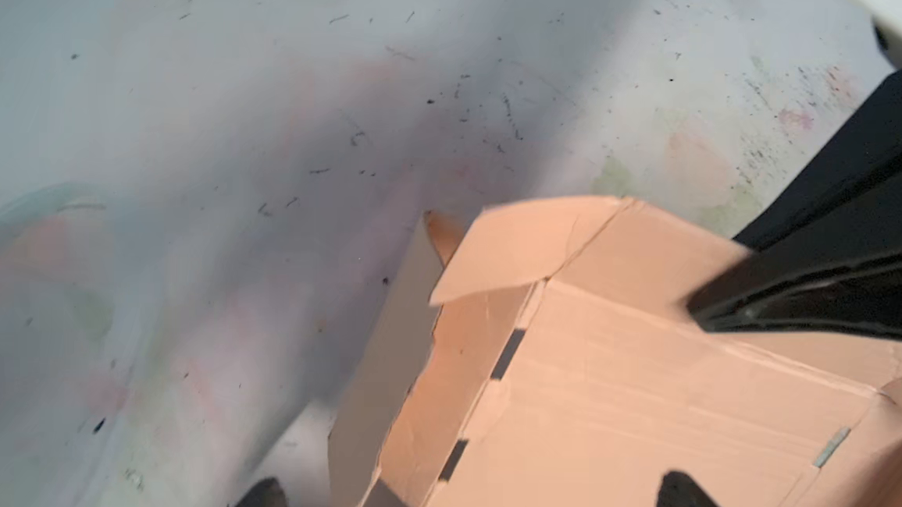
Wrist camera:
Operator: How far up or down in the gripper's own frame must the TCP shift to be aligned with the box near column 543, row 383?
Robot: 4.2 centimeters down
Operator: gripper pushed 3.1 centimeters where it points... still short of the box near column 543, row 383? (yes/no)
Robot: yes
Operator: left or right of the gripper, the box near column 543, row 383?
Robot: right
